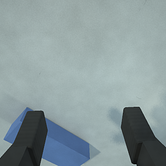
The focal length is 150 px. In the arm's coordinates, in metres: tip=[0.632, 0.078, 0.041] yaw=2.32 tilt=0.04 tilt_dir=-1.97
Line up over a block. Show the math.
Block: pixel (56, 144)
Going straight down, the gripper lands at: (83, 63)
Offset right in the image ≈ -0.033 m
Offset up in the image ≈ -0.087 m
Image right, in the arm's axes = (cos(yaw), sin(yaw)) = (cos(2.32), sin(2.32)) = (-0.681, 0.732)
Image up, in the arm's axes = (-sin(yaw), cos(yaw)) = (-0.732, -0.681)
Move = offset right × image right + offset up × image up = -0.033 × (-0.681, 0.732) + (-0.087) × (-0.732, -0.681) = (0.086, 0.035) m
Goal = tip + move = (0.632, 0.078) + (0.086, 0.035) = (0.718, 0.113) m
Distance to move = √(0.086² + 0.035²) = 0.093 m
Lined up to begin with (within 0.02 m)? 0.093 ≥ 0.02, so no
